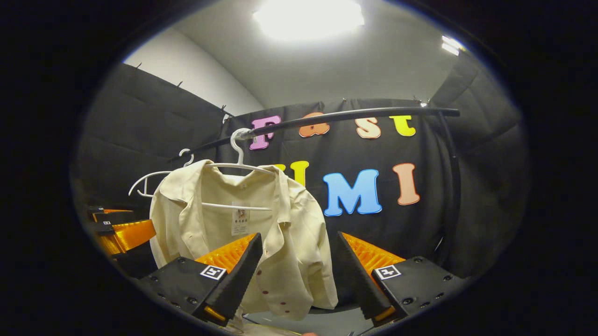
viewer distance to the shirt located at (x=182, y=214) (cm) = 17.0
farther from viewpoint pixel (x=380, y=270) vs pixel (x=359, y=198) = pixel (x=359, y=198)
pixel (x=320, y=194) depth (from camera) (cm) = 89.5
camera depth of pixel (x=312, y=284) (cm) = 30.9
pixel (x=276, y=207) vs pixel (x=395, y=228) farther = pixel (x=395, y=228)
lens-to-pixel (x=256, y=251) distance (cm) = 12.2
